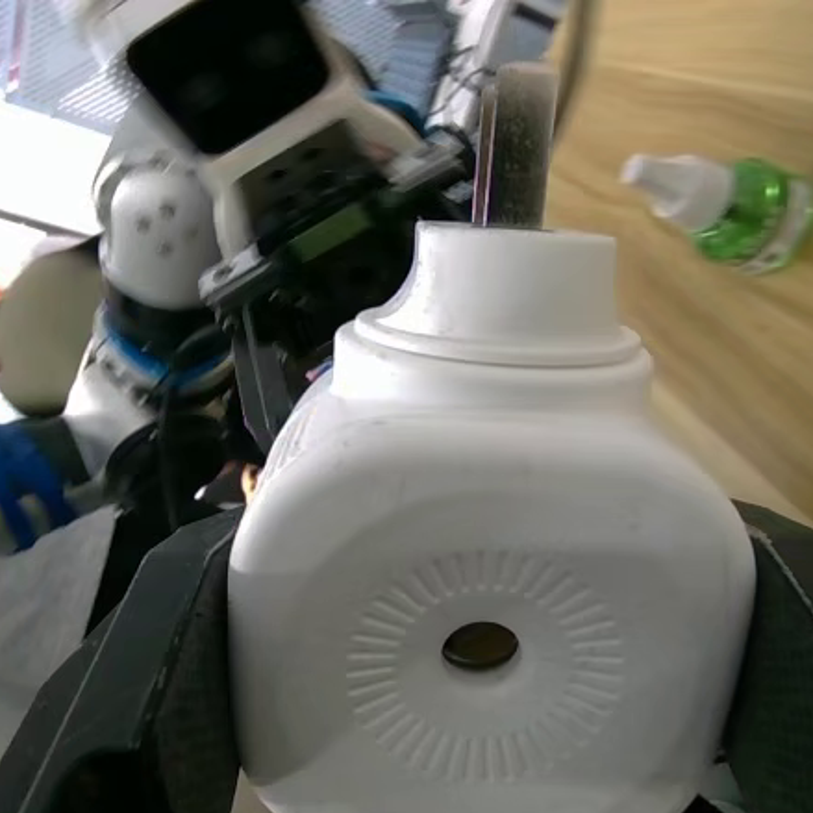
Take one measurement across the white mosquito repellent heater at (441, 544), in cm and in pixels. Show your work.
Physical size ≈ 5.3 cm
Edge pixels: (239, 529), (750, 567)
Size in pixels = √((750 - 239)² + (567 - 529)²) = 512 px
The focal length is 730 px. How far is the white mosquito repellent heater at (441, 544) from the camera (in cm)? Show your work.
Distance from the camera = focal length · physical size / size in pixels = 730 · 5.3 / 512 = 7.6 cm
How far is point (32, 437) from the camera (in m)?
0.329
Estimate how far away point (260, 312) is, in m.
0.179
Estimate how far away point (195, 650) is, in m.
0.070
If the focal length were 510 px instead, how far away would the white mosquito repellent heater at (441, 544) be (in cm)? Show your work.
Distance from the camera = focal length · physical size / size in pixels = 510 · 5.3 / 512 = 5.3 cm
